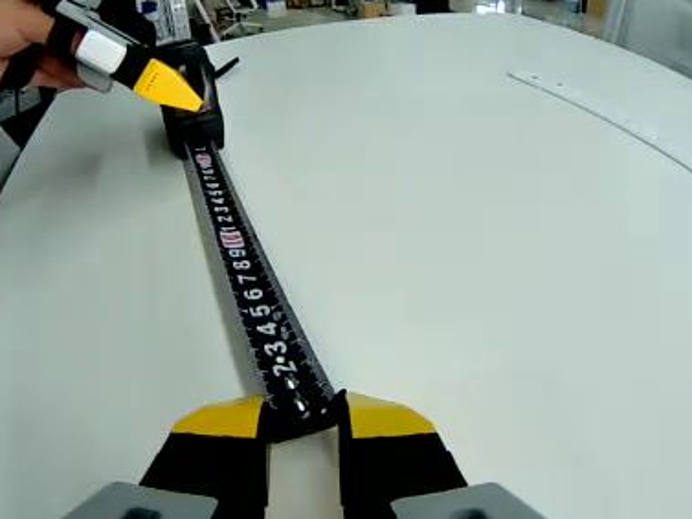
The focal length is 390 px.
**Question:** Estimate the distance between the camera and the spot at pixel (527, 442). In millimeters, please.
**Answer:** 122 mm

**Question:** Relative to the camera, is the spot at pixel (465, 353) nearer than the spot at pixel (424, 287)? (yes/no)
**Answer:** yes

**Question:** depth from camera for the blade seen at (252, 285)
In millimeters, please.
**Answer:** 162 mm

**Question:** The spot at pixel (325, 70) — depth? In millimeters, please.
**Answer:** 425 mm

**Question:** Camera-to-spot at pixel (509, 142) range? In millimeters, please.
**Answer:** 284 mm

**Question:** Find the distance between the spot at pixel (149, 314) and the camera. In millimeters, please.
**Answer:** 167 mm

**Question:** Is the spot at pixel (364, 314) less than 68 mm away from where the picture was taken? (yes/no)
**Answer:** no

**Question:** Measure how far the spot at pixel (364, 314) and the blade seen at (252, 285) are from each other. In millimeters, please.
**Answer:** 50 mm

